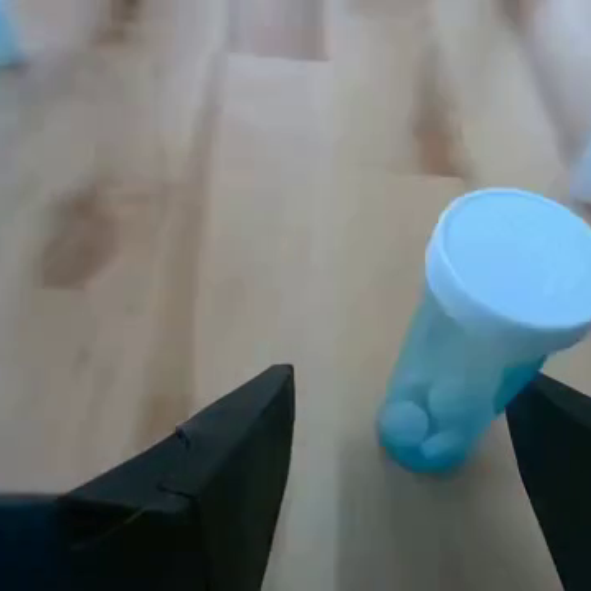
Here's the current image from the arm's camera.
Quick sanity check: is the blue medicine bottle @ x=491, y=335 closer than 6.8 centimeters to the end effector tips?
yes

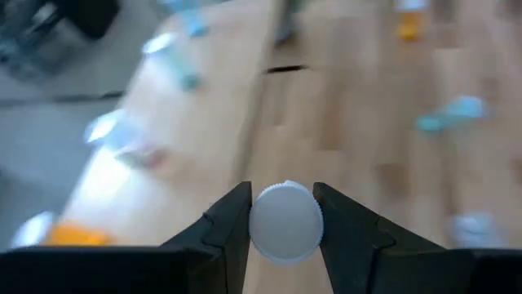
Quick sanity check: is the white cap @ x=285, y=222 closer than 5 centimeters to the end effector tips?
yes

